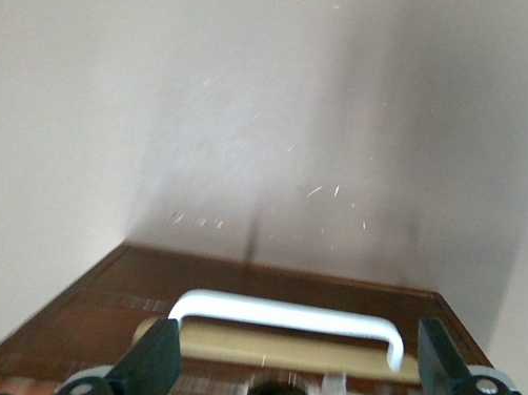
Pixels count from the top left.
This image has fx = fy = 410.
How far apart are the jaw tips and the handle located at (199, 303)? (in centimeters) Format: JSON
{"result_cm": 13.6}
